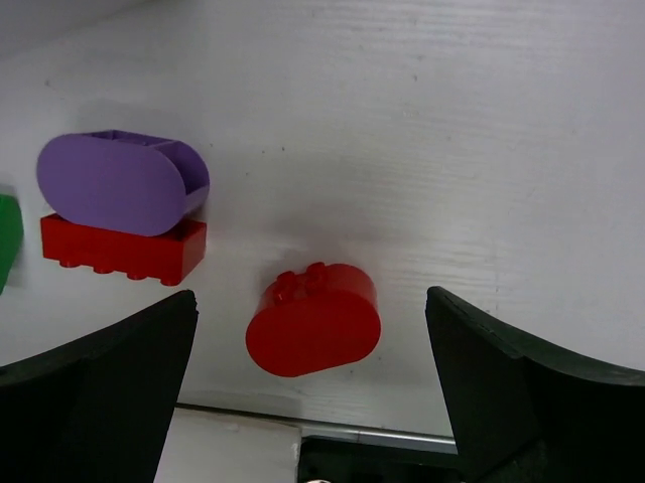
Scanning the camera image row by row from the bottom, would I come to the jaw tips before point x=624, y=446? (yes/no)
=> No.
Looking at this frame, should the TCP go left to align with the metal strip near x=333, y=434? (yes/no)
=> No.
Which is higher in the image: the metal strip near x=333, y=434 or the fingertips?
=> The fingertips.
